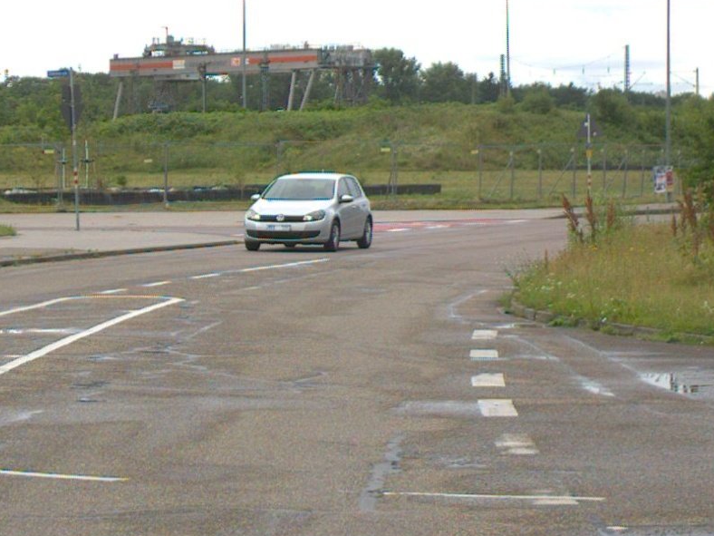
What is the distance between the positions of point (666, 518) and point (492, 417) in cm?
595

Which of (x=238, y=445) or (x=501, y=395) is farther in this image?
(x=501, y=395)

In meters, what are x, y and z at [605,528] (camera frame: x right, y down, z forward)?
(1.12, 1.16, 14.13)

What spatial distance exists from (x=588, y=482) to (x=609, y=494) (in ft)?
1.93

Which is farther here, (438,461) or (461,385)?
(461,385)

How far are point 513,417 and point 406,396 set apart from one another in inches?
77.2

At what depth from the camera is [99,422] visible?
19953mm

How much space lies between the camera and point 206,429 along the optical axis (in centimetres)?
1958

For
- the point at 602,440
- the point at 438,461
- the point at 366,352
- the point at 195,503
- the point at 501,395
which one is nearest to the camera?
the point at 195,503

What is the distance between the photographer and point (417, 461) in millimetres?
17759

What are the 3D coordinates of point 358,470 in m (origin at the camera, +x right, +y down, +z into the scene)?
(0.00, 1.10, 17.05)

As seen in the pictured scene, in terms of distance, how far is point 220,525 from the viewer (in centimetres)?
1410

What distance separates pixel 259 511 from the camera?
14891 millimetres

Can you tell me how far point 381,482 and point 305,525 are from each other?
7.39 ft

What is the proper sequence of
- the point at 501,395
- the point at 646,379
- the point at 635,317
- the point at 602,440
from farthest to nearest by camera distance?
the point at 635,317
the point at 646,379
the point at 501,395
the point at 602,440

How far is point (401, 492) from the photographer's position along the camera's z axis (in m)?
16.0

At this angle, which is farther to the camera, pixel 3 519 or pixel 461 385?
pixel 461 385

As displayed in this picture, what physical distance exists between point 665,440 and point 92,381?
6099mm

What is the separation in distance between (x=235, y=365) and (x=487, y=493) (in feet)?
31.8

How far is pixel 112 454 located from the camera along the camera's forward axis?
17.8 meters

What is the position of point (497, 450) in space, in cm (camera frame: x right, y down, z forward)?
(83, 106, 1833)

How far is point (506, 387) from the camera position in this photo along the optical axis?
23.5 metres

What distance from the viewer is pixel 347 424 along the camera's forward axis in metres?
20.1
